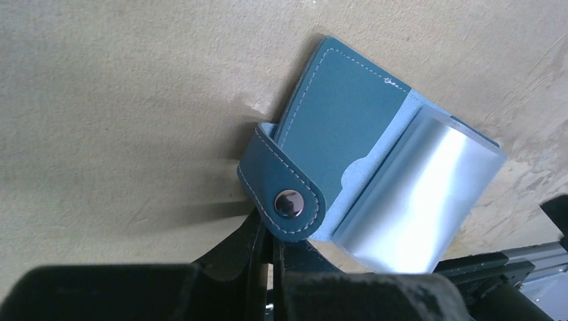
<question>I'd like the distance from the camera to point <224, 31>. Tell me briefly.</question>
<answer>Roughly 10.1cm from the viewpoint.</answer>
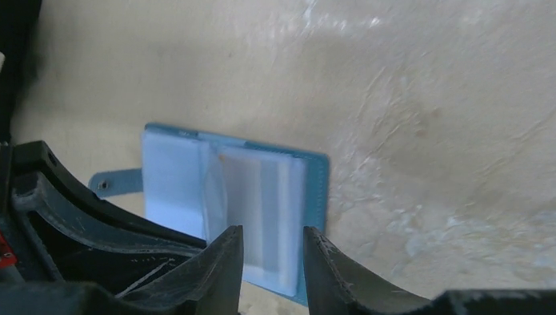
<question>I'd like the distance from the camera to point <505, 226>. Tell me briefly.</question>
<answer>Roughly 15.6cm from the viewpoint.</answer>
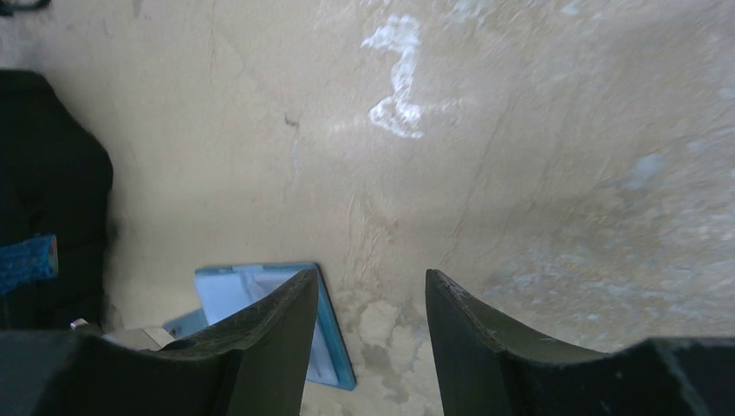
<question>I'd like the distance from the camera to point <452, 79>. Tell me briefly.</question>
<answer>Roughly 17.6cm from the viewpoint.</answer>
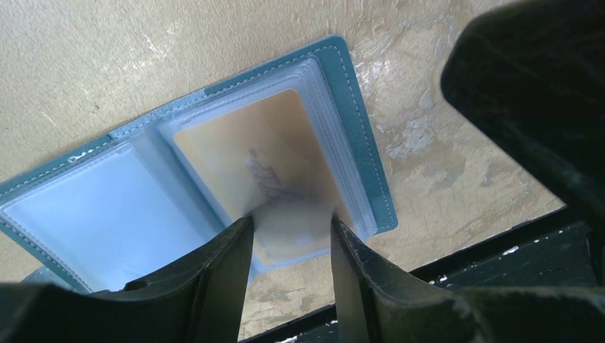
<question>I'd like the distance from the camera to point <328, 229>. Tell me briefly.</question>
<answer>Roughly 16.1cm from the viewpoint.</answer>
